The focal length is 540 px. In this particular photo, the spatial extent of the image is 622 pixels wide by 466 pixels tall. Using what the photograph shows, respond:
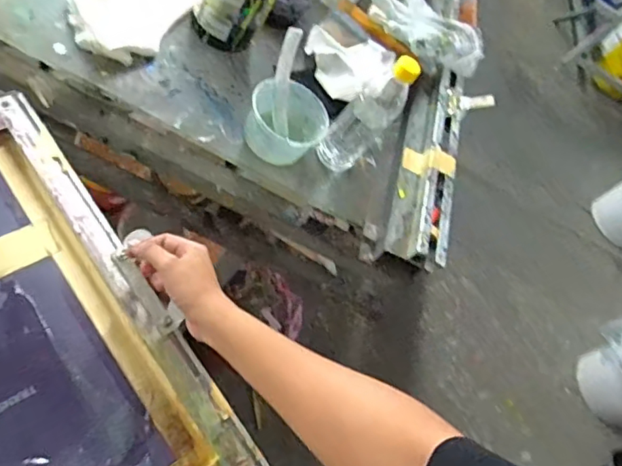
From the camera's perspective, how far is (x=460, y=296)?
2.08 meters

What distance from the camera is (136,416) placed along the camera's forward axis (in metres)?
0.59

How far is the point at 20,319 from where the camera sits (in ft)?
1.94

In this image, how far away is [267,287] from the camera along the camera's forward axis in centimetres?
140.2

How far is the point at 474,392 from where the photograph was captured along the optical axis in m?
1.92

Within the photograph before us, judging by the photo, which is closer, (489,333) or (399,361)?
(399,361)

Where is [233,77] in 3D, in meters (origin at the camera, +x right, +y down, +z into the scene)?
(-0.125, -0.250, 0.852)

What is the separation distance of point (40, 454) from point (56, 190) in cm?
29.8

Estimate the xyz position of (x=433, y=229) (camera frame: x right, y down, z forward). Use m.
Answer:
(0.191, -0.006, 0.855)

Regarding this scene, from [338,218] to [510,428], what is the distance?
4.685 ft

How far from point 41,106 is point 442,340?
1.56m

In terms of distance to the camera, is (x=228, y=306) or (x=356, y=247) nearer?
(x=228, y=306)

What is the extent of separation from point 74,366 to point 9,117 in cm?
33.4

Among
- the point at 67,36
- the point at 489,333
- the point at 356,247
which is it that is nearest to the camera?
the point at 67,36

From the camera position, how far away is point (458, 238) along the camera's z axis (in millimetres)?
2141

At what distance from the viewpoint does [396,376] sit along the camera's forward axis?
1.78 meters

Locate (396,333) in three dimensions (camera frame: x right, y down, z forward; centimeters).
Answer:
(28.9, 33.6, 186.9)

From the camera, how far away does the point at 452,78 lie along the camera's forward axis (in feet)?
3.55

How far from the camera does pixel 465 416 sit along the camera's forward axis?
6.128ft

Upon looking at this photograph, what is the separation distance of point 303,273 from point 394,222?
17.2cm

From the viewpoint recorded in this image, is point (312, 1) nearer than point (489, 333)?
Yes

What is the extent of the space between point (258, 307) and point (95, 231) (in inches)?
30.92

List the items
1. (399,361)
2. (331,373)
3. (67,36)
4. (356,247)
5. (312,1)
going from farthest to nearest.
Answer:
(399,361) > (312,1) > (356,247) > (67,36) > (331,373)
